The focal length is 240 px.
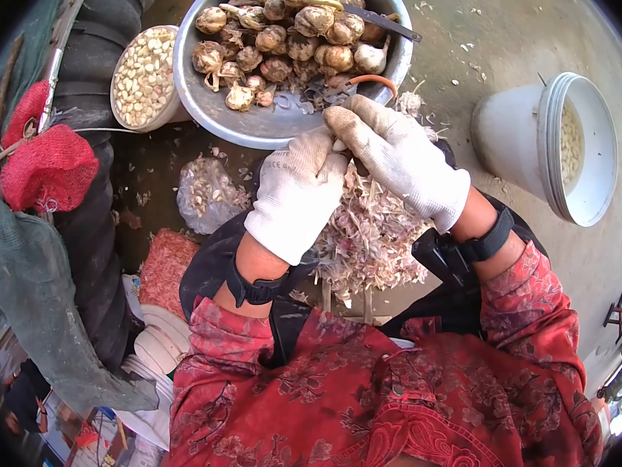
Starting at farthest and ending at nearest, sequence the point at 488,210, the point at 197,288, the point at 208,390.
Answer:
the point at 197,288 → the point at 208,390 → the point at 488,210

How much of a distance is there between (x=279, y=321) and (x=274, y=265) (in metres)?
0.17

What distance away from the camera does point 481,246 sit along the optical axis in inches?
6.85

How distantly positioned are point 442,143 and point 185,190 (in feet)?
2.51

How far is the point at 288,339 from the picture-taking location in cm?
34.4

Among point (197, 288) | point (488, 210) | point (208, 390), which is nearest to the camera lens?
point (488, 210)

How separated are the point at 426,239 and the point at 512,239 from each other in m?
0.09

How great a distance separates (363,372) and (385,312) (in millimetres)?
677

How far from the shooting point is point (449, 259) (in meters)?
0.20

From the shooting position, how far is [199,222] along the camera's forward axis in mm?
692

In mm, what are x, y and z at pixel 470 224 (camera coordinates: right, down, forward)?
(133, -8, 168)

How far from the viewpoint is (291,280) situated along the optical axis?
0.880ft

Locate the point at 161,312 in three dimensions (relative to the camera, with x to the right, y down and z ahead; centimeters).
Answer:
(-46.4, 24.1, 60.7)

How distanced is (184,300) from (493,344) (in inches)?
15.92

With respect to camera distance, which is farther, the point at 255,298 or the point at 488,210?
the point at 255,298

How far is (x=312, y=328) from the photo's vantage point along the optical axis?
37.3cm

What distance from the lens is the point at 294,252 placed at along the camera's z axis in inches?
8.47

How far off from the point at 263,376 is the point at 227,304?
97 mm

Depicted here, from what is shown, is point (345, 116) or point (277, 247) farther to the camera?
point (277, 247)

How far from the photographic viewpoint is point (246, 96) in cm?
29.5

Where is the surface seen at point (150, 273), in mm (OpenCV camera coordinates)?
(-518, 126, 641)

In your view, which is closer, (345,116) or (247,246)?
(345,116)

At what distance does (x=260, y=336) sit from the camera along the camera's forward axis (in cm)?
25.3
